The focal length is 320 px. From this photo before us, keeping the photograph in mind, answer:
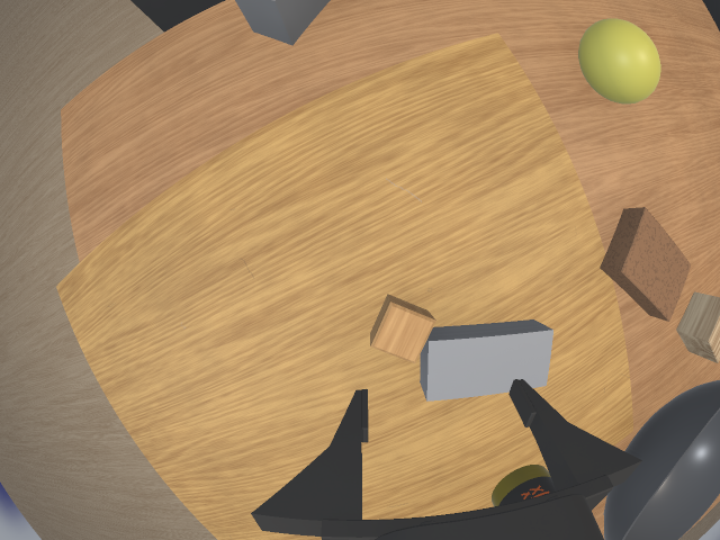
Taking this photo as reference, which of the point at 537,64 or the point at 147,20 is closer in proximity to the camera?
the point at 537,64

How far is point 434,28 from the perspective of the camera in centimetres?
15.4

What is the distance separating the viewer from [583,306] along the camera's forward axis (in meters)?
0.17

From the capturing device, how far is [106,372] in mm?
180

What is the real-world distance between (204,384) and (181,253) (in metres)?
0.08

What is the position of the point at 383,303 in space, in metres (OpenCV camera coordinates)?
(0.012, 0.018, 0.171)

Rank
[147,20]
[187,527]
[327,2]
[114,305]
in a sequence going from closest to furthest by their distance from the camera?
[327,2] < [114,305] < [147,20] < [187,527]

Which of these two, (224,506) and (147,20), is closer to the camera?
(224,506)

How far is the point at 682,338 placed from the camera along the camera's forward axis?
16.7 cm

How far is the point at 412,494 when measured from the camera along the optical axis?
18.4cm

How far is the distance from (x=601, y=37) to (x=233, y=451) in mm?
344

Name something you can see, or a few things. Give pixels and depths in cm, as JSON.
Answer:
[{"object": "bowl", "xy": [657, 461], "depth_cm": 11.8}, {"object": "box", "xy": [646, 263], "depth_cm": 14.3}, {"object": "ball", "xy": [619, 61], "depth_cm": 11.0}, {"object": "cube", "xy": [702, 326], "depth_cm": 14.3}, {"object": "block", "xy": [402, 329], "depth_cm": 14.8}]

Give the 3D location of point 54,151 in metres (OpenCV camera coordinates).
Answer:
(-1.443, -0.561, 0.966)

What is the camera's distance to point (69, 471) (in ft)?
3.82

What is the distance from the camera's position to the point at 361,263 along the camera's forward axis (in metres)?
0.17

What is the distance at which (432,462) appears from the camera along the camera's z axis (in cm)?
18.1

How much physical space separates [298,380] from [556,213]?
17.9 cm

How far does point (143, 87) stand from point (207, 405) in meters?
0.22
